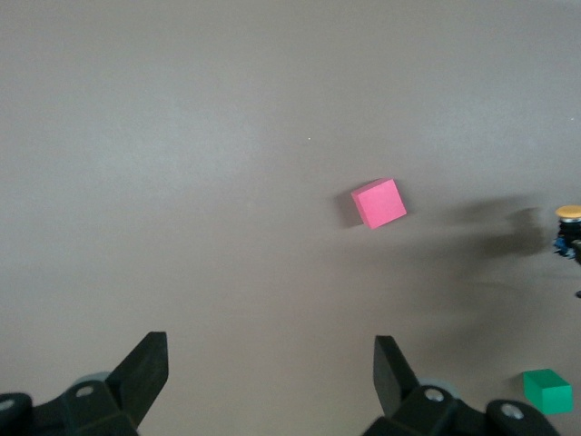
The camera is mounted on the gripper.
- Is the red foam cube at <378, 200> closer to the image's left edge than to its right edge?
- no
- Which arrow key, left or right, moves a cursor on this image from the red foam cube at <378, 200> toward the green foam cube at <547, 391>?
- right
